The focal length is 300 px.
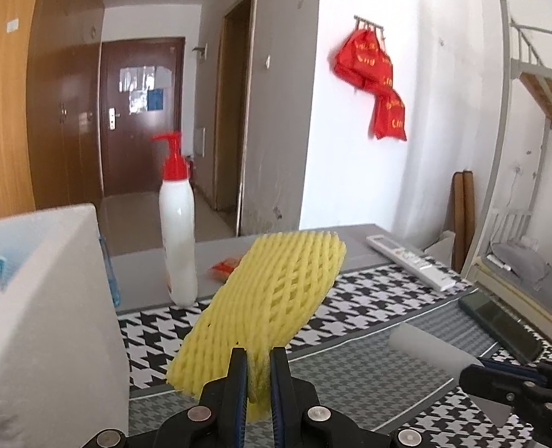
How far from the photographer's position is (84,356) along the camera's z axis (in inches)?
4.78

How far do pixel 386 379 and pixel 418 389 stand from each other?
38 mm

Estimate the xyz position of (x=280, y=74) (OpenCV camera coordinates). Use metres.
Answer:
(0.036, -0.861, 1.534)

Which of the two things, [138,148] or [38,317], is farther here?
[138,148]

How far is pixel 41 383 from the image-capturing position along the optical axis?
0.229 feet

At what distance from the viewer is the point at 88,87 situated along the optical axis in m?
2.249

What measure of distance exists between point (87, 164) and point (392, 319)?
2894 mm

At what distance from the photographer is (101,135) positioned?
120.38 inches

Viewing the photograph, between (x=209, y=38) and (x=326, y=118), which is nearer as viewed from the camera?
(x=326, y=118)

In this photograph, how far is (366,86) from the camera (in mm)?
1319

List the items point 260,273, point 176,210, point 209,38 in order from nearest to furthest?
point 260,273
point 176,210
point 209,38

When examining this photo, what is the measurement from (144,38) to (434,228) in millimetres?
3717

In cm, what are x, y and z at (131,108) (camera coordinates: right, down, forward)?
(-170.9, -150.4, 312.2)

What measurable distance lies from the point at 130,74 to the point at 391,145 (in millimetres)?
3077

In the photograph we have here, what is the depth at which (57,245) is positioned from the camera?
0.118 metres

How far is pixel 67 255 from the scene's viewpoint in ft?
0.395

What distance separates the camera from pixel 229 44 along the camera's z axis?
233.7 centimetres
